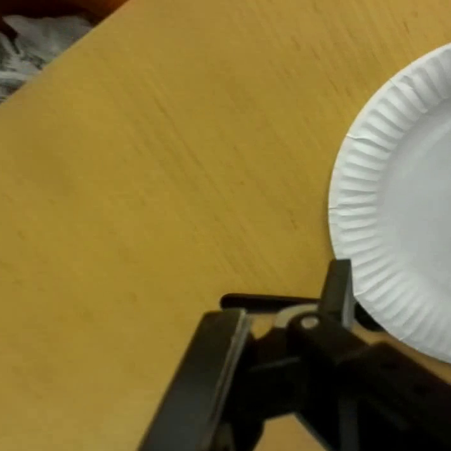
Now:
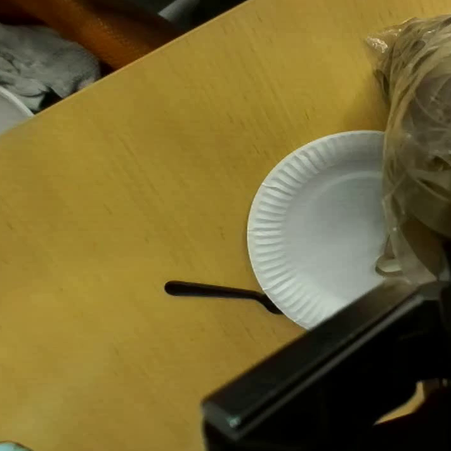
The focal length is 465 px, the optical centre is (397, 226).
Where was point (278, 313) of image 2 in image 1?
[378, 330]
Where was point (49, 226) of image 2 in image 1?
[69, 230]
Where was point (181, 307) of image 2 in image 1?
hidden
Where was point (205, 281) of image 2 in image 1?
[274, 292]
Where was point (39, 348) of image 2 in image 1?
[69, 398]
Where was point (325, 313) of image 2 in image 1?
[444, 325]
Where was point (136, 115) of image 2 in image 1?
[169, 56]
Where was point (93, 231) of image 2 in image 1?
[124, 232]
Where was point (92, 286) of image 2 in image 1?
[128, 309]
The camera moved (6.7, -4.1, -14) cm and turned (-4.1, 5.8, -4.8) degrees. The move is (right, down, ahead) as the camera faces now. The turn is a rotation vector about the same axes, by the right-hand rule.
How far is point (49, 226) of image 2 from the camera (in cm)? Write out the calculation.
In image 1: (69, 230)
Lens distortion: small
Without the rotation = (69, 230) rotated by (4.1, -5.8, 4.8) degrees = (-6, 164)
Disparity in y = 164 - 226 = -62 px
Pixels from centre = 164 - 226 = -62 px
Depth = (focal length × move down - pixels from centre × move ahead) / disparity = (465 × (-4.1) - (-62) × (-14)) / (-62) = (-1906.5 - 868) / (-62) = -2774.5 / (-62) = 44.8 cm
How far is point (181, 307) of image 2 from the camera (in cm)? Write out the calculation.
In image 1: hidden, so can't triangulate
Estimated depth ≈ 48.9 cm
